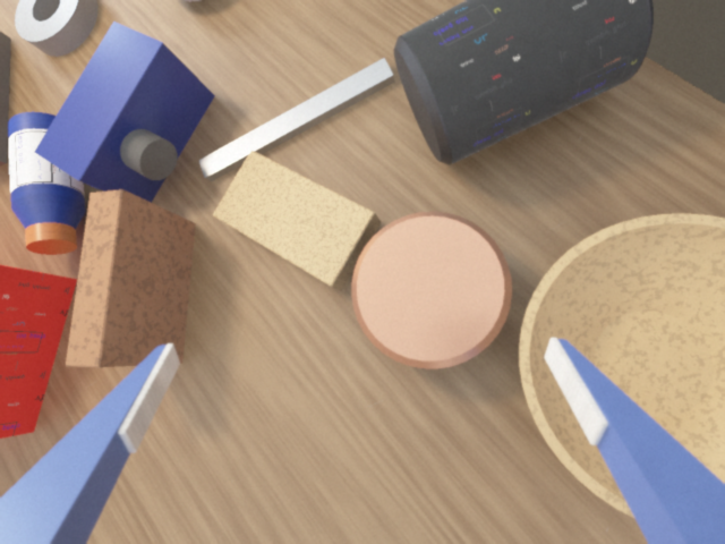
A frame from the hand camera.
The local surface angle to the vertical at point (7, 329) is 0 deg.
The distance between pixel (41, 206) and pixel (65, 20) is 18 centimetres.
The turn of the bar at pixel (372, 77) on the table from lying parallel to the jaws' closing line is 22 deg.
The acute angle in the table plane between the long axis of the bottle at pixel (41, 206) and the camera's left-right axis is 76 deg.
